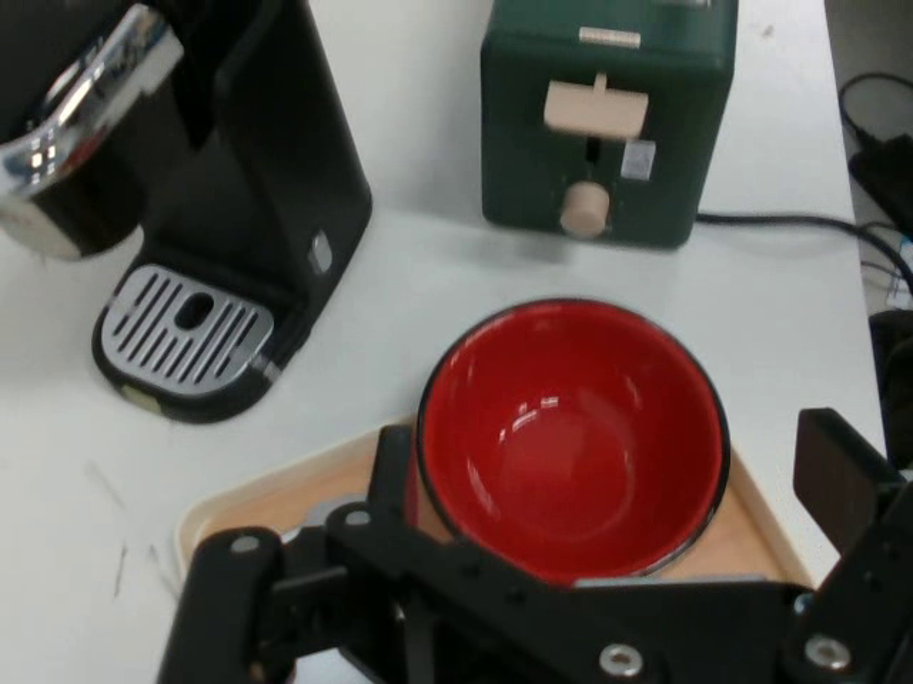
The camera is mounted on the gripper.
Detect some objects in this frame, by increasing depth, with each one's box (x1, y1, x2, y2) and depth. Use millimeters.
1. black coffee machine: [0, 0, 371, 422], 401 mm
2. green toaster: [481, 0, 738, 249], 423 mm
3. wooden tray: [175, 430, 812, 586], 461 mm
4. red bowl: [415, 299, 730, 586], 481 mm

